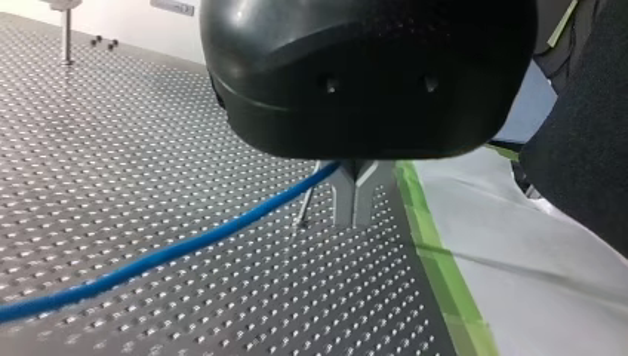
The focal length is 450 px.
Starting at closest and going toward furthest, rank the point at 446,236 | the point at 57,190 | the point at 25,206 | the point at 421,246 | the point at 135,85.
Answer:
the point at 25,206 → the point at 57,190 → the point at 421,246 → the point at 446,236 → the point at 135,85

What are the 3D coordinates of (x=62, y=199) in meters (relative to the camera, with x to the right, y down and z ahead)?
(-0.259, 0.008, 0.457)

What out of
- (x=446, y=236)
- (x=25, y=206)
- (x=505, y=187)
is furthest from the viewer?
(x=505, y=187)

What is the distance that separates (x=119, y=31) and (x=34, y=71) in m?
0.677

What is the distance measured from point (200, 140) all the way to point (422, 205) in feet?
1.111

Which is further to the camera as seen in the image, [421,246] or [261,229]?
[421,246]

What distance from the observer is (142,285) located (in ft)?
1.300

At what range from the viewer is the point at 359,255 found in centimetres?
52.3

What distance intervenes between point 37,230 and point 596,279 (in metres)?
0.707

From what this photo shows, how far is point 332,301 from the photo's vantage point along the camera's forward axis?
0.448m

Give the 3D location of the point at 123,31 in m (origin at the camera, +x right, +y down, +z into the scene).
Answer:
(-0.548, -0.449, 1.268)

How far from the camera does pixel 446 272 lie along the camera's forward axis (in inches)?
21.59

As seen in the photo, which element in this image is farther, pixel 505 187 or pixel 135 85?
pixel 505 187

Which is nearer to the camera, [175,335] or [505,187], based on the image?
[175,335]

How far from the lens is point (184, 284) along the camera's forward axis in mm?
412

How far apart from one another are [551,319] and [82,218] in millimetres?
531

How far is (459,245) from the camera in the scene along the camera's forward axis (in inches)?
24.16

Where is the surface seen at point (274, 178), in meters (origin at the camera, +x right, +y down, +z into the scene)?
(-0.060, -0.018, 0.611)

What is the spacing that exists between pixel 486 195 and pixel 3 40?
2.751ft

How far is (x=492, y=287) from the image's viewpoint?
0.553 meters

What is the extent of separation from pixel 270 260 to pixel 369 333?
12.5 cm

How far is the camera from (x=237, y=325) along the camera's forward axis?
0.390 metres

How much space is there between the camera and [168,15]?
49.26 inches
